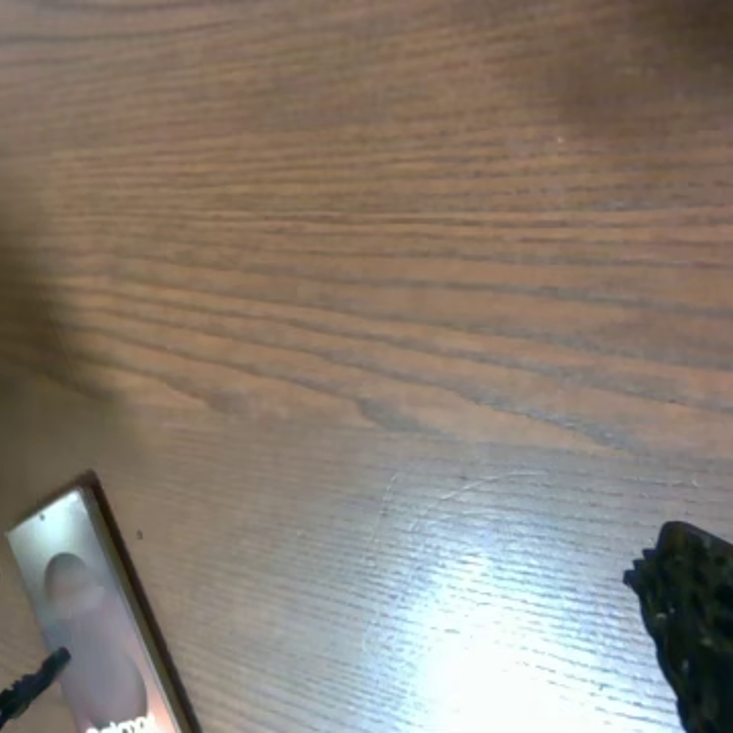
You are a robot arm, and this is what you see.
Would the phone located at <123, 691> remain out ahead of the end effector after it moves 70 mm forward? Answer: yes
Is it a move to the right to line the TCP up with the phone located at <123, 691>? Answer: no
